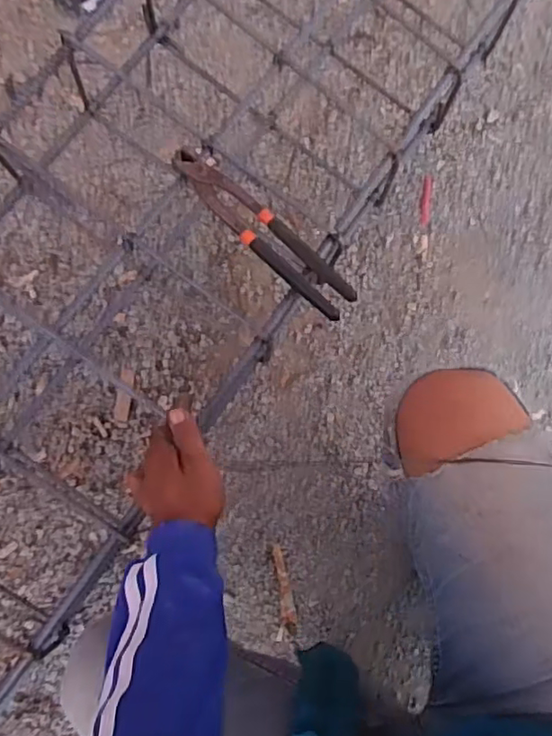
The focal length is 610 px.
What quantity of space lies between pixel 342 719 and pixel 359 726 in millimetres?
17

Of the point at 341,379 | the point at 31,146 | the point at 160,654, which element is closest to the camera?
the point at 160,654

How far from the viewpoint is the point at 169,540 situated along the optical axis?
476 millimetres

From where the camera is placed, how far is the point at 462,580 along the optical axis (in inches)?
17.94

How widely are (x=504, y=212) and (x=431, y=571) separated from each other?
67.0 centimetres

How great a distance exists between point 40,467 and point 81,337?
7.33 inches

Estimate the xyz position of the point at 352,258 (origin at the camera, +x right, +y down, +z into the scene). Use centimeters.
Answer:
(11.7, -15.9, 92.5)

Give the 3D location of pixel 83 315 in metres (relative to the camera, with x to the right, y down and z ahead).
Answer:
(-0.263, -0.067, 0.891)

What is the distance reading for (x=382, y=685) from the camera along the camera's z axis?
76.7 cm

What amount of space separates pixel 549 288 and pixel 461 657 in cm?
64.3

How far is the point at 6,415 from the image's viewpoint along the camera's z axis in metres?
0.844

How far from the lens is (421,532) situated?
0.482m

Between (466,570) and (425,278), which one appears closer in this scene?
(466,570)

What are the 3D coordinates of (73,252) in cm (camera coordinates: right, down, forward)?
(-28.0, -15.5, 91.7)

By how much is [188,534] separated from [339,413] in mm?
421

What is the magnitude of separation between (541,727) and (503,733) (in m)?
0.031

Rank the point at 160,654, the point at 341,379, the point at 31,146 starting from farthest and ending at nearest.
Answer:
1. the point at 31,146
2. the point at 341,379
3. the point at 160,654

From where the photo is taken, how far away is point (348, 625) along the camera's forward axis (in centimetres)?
78.6

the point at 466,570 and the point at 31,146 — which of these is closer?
the point at 466,570

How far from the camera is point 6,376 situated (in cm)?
86.3

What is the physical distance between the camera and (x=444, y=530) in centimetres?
45.4

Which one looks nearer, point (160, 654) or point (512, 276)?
point (160, 654)

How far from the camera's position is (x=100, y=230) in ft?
3.034
